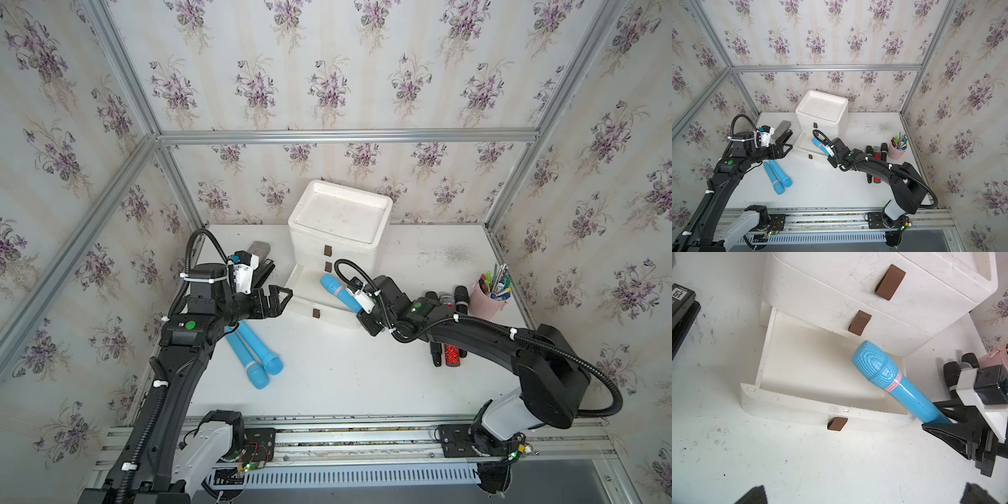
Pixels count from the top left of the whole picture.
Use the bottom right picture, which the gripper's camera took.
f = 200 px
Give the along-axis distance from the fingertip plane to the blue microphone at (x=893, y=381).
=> 0.177 metres.
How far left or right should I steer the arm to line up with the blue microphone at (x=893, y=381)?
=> Right: 0.036 metres.
